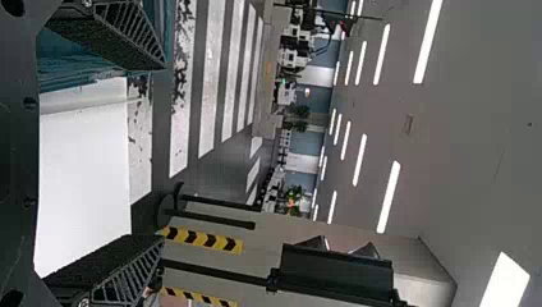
Operator: Given 3 meters, is the surface at (403, 151) nearer the camera than that? Format: JSON
Robot: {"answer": false}
Operator: Given 2 meters, is the surface at (471, 182) nearer the camera than that? Format: JSON
Robot: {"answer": false}
Operator: Given 1 meter, is the surface at (485, 157) nearer the camera than that? Format: JSON
Robot: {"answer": false}
Operator: Given 0.84 meters, is the surface at (145, 115) nearer the camera than that? Format: JSON
Robot: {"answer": false}
Operator: Given 1.3 meters, is the surface at (119, 168) nearer the camera than that? Format: JSON
Robot: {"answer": true}
